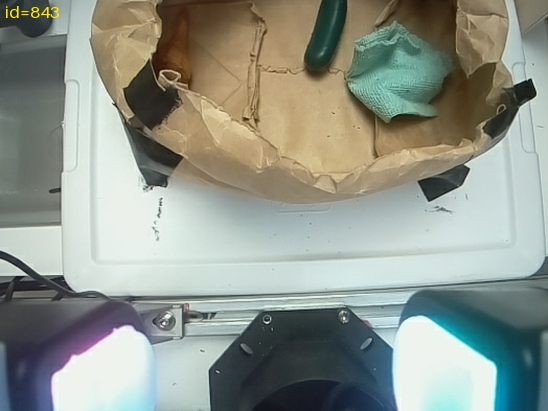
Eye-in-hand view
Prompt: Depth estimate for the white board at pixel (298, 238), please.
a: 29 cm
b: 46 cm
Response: a

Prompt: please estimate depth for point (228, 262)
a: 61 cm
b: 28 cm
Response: b

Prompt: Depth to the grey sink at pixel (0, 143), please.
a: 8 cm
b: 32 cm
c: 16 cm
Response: b

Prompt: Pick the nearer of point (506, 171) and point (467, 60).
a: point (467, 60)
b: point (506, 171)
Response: a

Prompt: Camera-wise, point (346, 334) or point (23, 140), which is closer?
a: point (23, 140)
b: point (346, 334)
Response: b

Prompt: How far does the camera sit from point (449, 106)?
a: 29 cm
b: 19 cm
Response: a

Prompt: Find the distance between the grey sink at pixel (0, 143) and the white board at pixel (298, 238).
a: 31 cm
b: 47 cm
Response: a

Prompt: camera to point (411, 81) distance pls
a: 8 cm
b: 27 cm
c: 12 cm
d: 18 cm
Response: b

